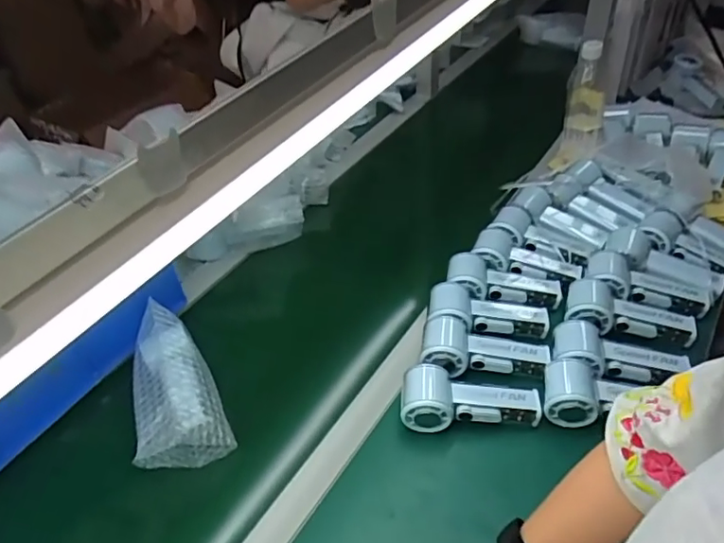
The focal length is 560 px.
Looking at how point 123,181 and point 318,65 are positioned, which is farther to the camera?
point 318,65

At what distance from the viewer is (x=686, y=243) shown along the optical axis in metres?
0.798

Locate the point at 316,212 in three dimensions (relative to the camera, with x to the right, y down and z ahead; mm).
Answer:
(-82, -107, 1004)

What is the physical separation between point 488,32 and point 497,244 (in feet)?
2.891

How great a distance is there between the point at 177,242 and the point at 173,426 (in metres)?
0.362

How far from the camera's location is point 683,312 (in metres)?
0.727

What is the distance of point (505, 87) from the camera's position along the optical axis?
4.608 ft

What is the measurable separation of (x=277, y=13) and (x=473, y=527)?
1266mm

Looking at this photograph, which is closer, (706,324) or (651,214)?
(706,324)

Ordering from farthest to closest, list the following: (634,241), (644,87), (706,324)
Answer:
1. (644,87)
2. (634,241)
3. (706,324)

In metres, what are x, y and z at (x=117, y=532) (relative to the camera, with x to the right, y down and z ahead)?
(-0.345, 0.369, 0.787)

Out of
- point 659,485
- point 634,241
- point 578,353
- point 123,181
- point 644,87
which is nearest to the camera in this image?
point 123,181

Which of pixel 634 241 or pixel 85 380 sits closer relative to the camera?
pixel 85 380

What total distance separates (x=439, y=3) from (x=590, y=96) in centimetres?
56.2

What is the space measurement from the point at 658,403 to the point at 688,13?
1.327 meters

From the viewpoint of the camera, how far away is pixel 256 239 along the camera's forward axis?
878 mm

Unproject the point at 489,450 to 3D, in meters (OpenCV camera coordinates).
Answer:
(0.142, 0.200, 0.620)

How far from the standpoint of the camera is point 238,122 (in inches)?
12.71

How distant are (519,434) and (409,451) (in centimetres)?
12.6

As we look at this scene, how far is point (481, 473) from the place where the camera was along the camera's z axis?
60.2cm

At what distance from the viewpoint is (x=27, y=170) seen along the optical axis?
2.127ft

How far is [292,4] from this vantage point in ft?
4.558

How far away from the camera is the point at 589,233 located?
0.831 m
